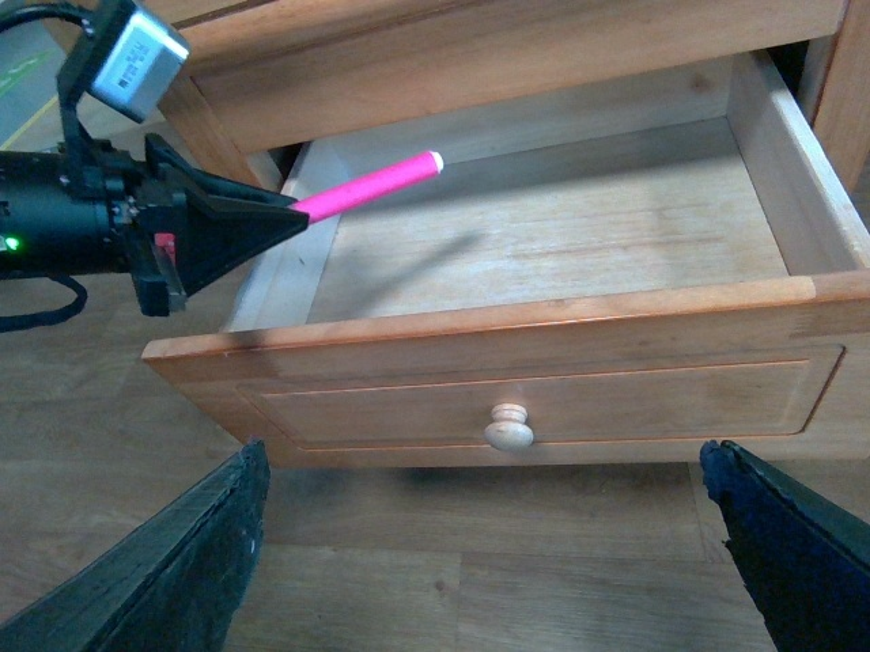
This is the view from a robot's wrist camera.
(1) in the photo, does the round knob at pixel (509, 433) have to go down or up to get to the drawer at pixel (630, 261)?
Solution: up
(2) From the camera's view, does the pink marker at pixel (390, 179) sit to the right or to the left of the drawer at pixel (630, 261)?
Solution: left
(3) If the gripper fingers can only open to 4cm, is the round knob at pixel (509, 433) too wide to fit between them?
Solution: no
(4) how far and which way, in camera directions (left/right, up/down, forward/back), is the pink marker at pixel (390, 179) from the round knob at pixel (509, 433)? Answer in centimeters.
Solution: 6.3 left, 14.1 up, 5.6 forward
